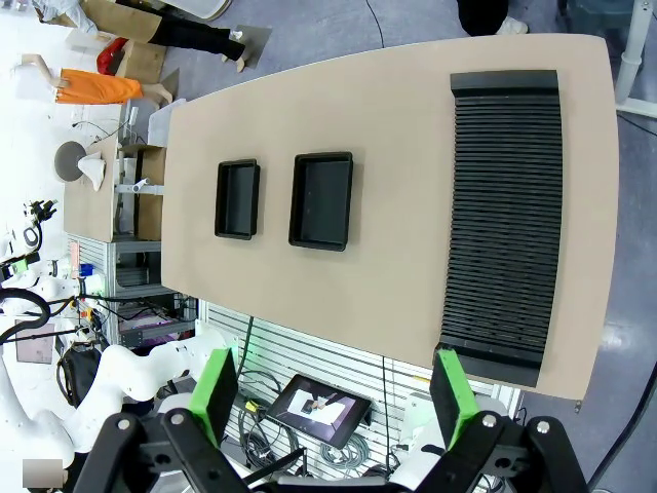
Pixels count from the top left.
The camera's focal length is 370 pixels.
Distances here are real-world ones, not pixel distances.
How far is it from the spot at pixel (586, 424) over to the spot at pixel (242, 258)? 1.46 m
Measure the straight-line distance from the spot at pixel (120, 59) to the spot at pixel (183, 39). 1.46 m
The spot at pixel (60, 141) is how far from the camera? 2.66 m
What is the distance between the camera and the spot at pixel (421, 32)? 1.44 m
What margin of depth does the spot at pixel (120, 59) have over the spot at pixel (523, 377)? 2.11 m
